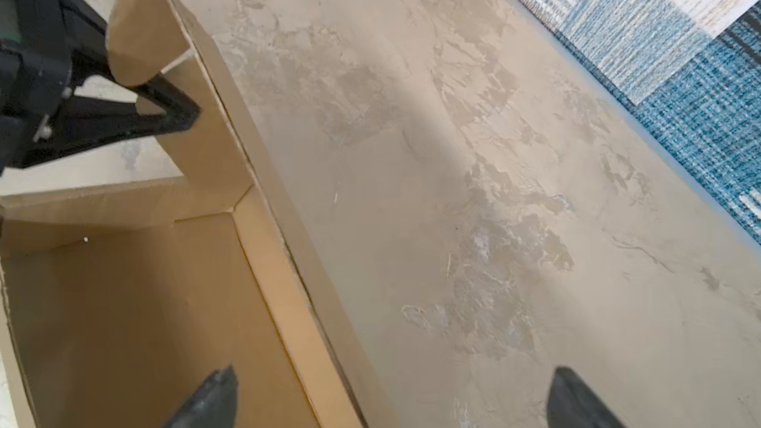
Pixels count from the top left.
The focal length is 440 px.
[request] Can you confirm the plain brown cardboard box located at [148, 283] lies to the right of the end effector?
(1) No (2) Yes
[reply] 1
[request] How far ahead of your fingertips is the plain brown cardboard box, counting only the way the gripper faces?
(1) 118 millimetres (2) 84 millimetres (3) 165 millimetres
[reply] 3
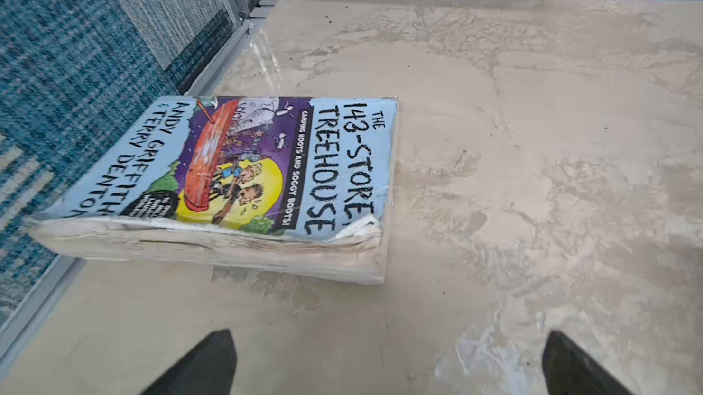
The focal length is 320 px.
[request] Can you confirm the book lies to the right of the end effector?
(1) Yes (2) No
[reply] 2
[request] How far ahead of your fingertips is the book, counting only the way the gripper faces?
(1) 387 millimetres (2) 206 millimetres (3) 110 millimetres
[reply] 3
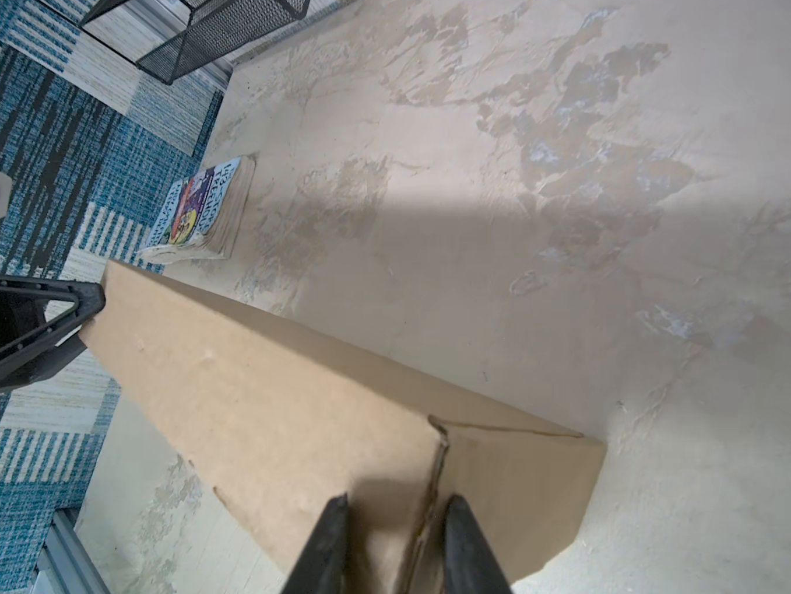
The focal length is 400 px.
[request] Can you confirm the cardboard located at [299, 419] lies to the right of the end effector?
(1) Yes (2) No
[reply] 2
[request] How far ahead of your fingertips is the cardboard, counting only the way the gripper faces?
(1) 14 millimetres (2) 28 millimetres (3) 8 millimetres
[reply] 2
